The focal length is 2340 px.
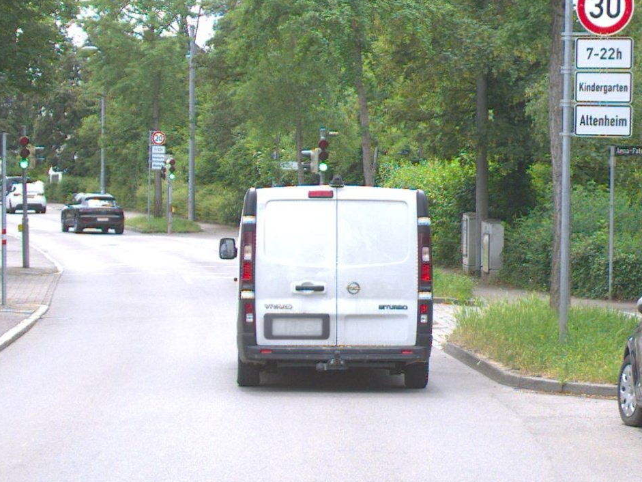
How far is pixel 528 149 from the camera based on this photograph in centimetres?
5218

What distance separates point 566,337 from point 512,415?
489 centimetres

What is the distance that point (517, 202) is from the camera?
2226 inches

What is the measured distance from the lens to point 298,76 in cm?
6379

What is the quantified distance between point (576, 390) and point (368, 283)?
2274 mm

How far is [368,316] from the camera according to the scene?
2127cm

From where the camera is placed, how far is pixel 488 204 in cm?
5686

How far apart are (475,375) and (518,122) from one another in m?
30.2

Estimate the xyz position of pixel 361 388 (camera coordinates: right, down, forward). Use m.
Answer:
(0.39, 1.40, 22.38)

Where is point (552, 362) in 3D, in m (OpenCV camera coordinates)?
(2.27, 1.18, 22.87)

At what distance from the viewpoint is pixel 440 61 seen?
55.2m

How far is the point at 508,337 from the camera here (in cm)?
2618

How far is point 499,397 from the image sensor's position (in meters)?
21.5

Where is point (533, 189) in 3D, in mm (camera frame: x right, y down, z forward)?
(5007, -1209, 55124)

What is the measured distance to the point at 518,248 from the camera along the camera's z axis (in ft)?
174

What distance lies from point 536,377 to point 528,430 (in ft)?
15.8

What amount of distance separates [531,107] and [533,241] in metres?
4.70

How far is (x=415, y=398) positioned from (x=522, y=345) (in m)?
4.20
